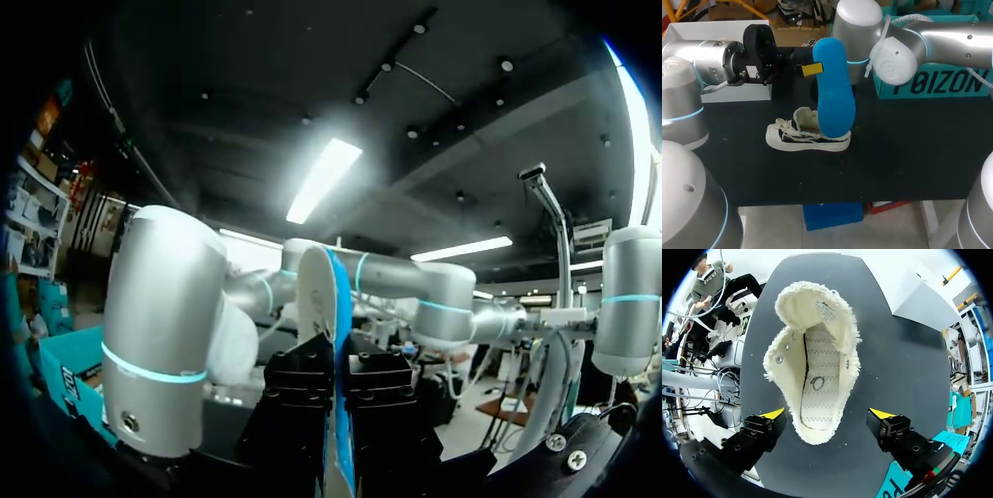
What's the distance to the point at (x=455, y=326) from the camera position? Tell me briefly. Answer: Estimated at 0.39 m.
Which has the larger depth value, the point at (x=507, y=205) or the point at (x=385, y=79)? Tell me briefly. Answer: The point at (x=507, y=205), by depth.
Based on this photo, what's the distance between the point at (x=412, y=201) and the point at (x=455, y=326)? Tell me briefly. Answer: I'd say 2.68 m.
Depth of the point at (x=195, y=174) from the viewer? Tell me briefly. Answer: I'd estimate 3.24 m.
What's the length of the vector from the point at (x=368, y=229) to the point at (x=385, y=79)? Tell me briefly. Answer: roughly 2.94 m
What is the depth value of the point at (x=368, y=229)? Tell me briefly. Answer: Close to 4.14 m.
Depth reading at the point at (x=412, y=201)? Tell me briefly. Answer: It's roughly 2.80 m from the lens.
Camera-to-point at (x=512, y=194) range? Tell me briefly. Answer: Approximately 2.14 m.
